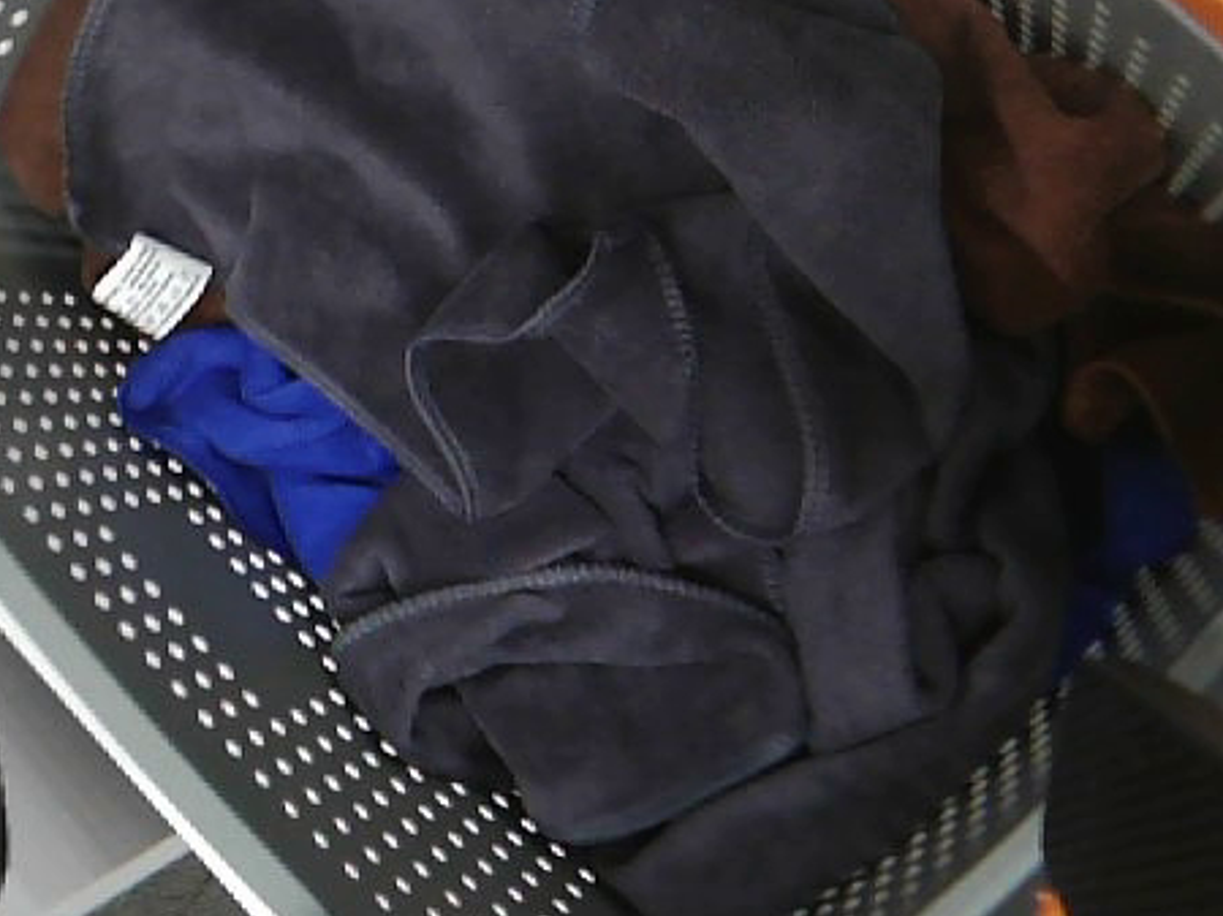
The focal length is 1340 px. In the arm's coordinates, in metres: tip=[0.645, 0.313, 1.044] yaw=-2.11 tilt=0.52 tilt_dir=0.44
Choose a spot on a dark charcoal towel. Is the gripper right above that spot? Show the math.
Dark charcoal towel: pixel (539, 118)
Where the gripper would land: (906, 474)
Error right in the picture ≈ -0.115 m
Error up in the picture ≈ 0.094 m
Picture right, in the arm's axes = (cos(yaw), sin(yaw)) = (cos(-2.11), sin(-2.11)) = (-0.513, -0.858)
Picture up, in the arm's axes = (-sin(yaw), cos(yaw)) = (0.858, -0.513)
Move = error right × picture right + error up × picture up = -0.115 × (-0.513, -0.858) + 0.094 × (0.858, -0.513) = (0.140, 0.050) m
Goal = tip + move = (0.645, 0.313) + (0.140, 0.050) = (0.785, 0.363) m
Distance to move = √(0.140² + 0.050²) = 0.149 m
Lined up (within 0.02 m)? 0.149 ≥ 0.02, so no
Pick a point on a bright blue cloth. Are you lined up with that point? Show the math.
Bright blue cloth: pixel (297, 471)
Where the gripper would land: (906, 474)
Error right in the picture ≈ -0.184 m
Error up in the picture ≈ -0.013 m
Picture right, in the arm's axes = (cos(yaw), sin(yaw)) = (cos(-2.11), sin(-2.11)) = (-0.513, -0.858)
Picture up, in the arm's axes = (-sin(yaw), cos(yaw)) = (0.858, -0.513)
Move = error right × picture right + error up × picture up = -0.184 × (-0.513, -0.858) + (-0.013) × (0.858, -0.513) = (0.083, 0.165) m
Goal = tip + move = (0.645, 0.313) + (0.083, 0.165) = (0.728, 0.478) m
Distance to move = √(0.083² + 0.165²) = 0.185 m
Lined up (within 0.02 m)? 0.185 ≥ 0.02, so no
